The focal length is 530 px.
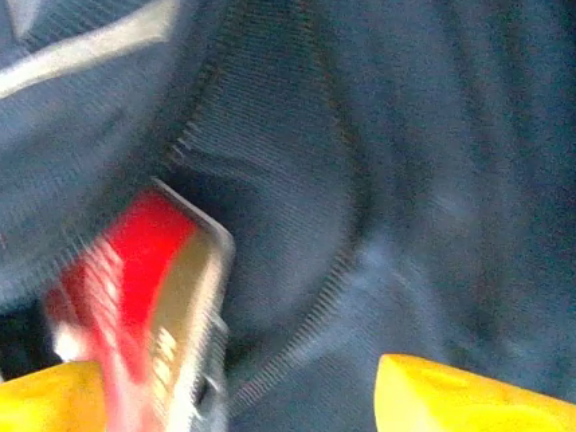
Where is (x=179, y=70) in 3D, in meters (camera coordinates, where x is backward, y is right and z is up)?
(-0.094, -0.020, 0.027)

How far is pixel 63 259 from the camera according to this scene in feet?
0.288

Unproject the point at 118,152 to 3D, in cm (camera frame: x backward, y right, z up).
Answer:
(-9.1, -3.0, 1.1)

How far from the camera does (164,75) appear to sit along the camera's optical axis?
0.094 m

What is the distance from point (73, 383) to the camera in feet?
0.259

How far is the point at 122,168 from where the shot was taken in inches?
3.57

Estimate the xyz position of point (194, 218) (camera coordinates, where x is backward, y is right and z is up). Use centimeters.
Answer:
(-14.7, -2.7, -0.1)

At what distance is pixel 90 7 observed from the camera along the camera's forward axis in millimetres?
124

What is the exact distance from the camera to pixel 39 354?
0.759ft

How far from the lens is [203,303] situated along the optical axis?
14.0 centimetres

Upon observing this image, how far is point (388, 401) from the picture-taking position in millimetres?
88

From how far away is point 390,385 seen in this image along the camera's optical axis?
0.088 metres
